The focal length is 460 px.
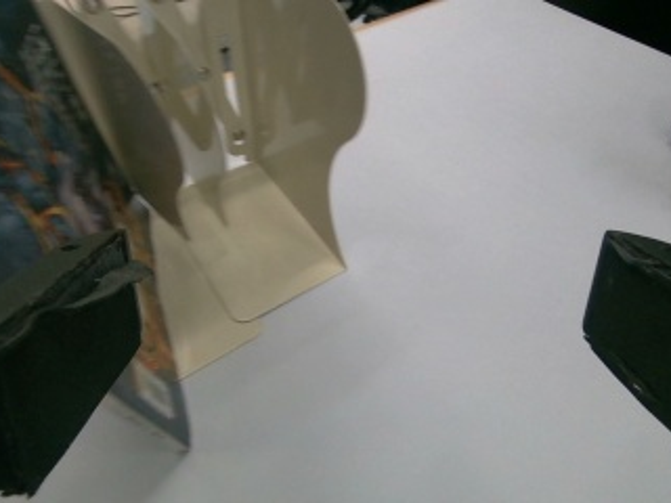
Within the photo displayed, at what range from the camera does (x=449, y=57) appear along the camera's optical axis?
0.509m

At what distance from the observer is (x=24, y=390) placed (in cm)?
6.1

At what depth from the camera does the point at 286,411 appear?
25.8cm

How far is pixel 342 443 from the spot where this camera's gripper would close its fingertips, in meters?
0.168

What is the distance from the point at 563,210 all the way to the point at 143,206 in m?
0.328

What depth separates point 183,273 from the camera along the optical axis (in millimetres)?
314

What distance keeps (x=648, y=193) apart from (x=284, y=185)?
1.004 feet

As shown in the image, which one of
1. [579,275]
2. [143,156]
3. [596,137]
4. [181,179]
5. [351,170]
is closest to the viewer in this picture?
[181,179]

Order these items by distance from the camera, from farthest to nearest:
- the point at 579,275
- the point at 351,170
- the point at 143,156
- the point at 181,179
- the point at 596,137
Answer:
the point at 596,137, the point at 351,170, the point at 579,275, the point at 143,156, the point at 181,179

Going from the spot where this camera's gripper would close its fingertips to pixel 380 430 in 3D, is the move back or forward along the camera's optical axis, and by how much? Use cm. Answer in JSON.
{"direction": "forward", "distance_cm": 14.1}

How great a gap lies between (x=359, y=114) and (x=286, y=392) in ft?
0.529

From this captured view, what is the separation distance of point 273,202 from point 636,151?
335 millimetres

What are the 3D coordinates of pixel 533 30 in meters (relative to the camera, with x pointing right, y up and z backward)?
(0.244, 0.273, -0.557)

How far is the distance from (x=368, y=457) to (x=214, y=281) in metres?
0.150

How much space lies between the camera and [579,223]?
35.8cm

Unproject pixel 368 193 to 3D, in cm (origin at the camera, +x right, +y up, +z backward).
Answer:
(2.6, 4.7, -36.9)

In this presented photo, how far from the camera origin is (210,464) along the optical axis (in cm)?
23.9

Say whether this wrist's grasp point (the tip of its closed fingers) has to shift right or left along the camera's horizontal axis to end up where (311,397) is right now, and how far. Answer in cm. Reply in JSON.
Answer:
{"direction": "left", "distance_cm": 2.4}

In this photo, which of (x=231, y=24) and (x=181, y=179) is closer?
(x=181, y=179)

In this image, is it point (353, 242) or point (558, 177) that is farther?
point (558, 177)

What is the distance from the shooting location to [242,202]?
0.358 m

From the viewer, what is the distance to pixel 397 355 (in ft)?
0.926

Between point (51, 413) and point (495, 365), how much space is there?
0.260 meters

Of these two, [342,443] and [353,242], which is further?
[353,242]

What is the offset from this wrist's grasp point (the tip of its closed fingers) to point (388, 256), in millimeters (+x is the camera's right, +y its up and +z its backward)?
(29, 3, -217)

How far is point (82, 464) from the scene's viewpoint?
9.33 inches

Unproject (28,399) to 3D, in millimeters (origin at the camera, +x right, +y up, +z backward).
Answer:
(-42, -20, -62)
